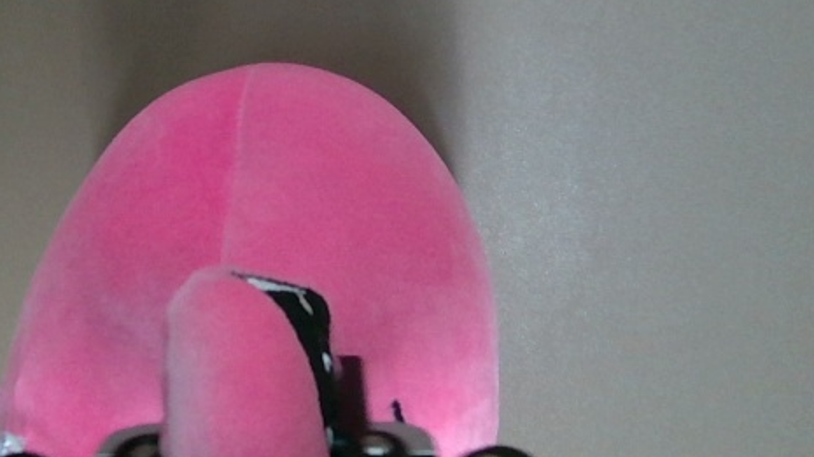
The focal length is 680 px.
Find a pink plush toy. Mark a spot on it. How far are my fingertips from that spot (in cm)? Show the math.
Where the fingertips would meet: at (276, 393), depth ≈ 16.4 cm
Pink plush toy: at (268, 170), depth ≈ 17.6 cm
Ahead = object depth − fingertip depth = 17.6 − 16.4 = 1.2 cm
Right of the fingertips ≈ -0.3 cm
Down from the fingertips ≈ -5.3 cm
Straight-line distance = √(ahead² + right² + down²) = √(1.2² + (-0.3)² + (-5.3)²) = 5.4 cm
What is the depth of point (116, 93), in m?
0.287
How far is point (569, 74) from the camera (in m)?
0.259
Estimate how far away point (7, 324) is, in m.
0.309
